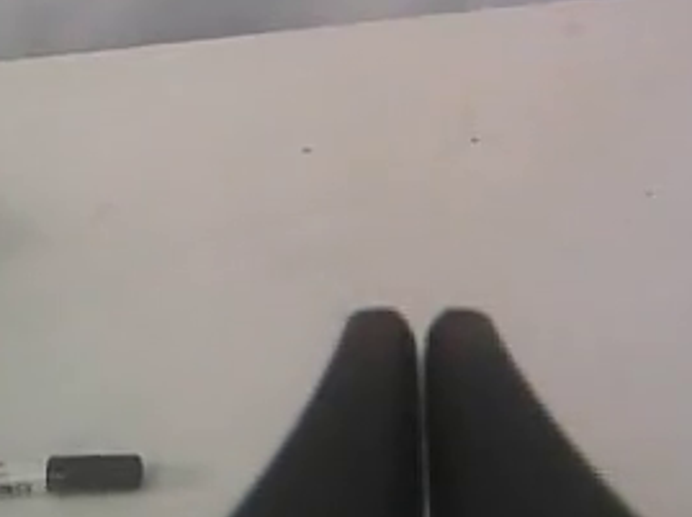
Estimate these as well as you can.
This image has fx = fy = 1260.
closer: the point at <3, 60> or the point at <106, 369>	the point at <106, 369>
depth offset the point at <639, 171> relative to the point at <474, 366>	50.6 cm
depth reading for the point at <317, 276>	58.9 cm
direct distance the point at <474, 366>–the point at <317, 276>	48.4 cm
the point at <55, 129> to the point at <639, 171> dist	31.7 cm
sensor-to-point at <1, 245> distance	63.5 cm
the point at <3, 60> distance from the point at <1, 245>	19.6 cm
